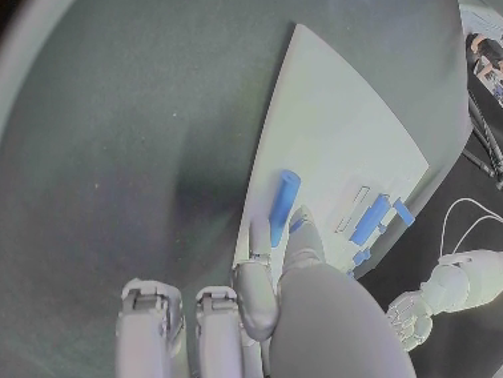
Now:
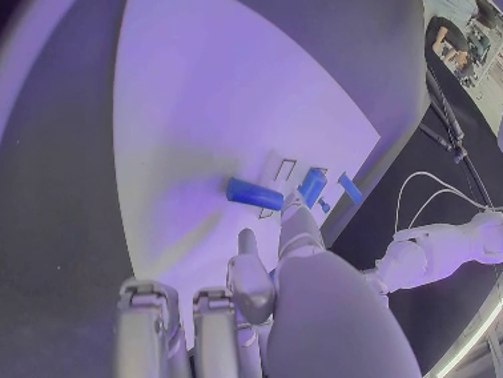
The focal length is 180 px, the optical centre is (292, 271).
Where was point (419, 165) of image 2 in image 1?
[464, 191]
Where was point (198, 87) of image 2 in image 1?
[319, 124]
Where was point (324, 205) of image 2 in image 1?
[381, 227]
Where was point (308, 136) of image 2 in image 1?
[377, 167]
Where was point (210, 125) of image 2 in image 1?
[319, 153]
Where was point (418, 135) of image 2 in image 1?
[462, 160]
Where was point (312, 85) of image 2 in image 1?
[385, 127]
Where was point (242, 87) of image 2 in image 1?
[343, 127]
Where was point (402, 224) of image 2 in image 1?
[447, 248]
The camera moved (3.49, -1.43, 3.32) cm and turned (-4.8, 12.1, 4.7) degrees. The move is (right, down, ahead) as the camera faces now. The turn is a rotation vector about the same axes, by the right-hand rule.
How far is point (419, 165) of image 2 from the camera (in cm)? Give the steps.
Same point in image 1: (464, 191)
Lens distortion: too large to triangulate
Depth by eye ≈ 58.1 cm
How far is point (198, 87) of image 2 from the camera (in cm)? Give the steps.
Same point in image 1: (319, 124)
Lens distortion: too large to triangulate
Depth by eye ≈ 6.2 cm
